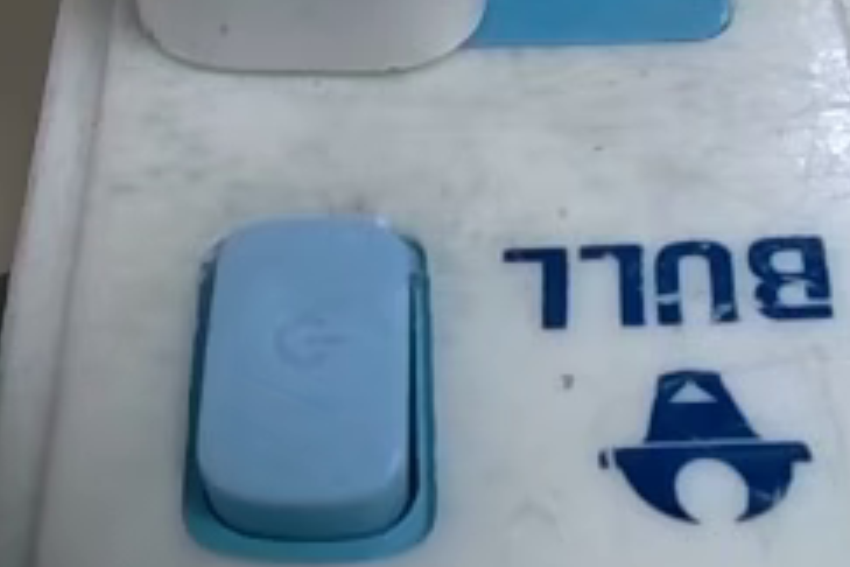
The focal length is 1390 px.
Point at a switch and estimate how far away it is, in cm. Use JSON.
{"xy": [309, 393], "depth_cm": 7.2}
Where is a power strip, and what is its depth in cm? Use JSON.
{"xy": [512, 414], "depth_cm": 7.4}
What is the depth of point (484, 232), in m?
0.08
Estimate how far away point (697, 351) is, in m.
0.08
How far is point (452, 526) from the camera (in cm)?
7.0
